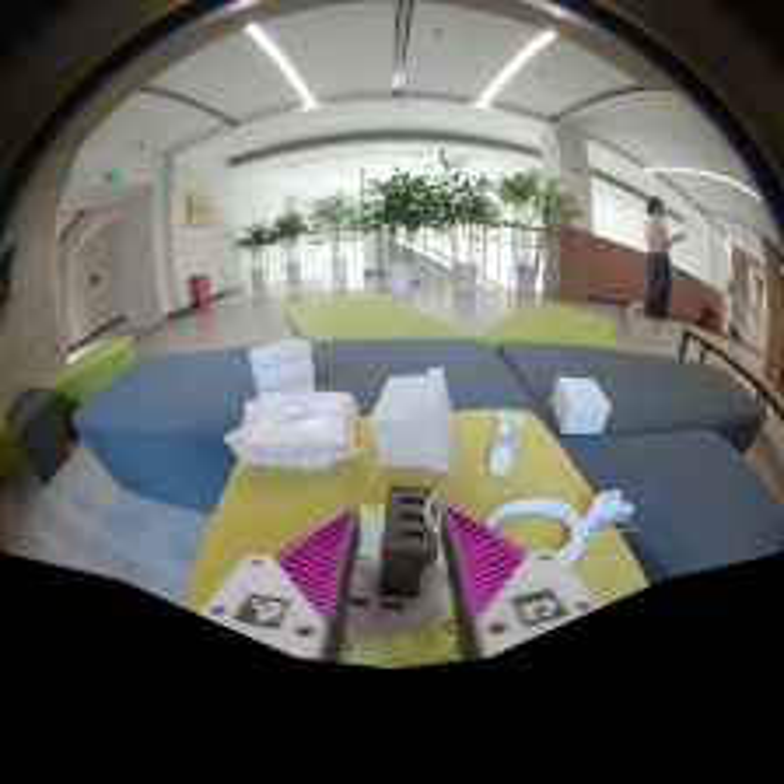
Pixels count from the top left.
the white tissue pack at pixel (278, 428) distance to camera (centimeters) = 33.3
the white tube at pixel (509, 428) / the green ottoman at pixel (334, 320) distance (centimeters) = 91.7
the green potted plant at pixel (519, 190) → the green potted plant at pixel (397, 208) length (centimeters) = 176.4
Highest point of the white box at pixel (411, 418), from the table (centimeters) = 7.7
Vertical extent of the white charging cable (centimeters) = 1.9
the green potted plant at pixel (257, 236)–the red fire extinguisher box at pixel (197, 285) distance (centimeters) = 179.2
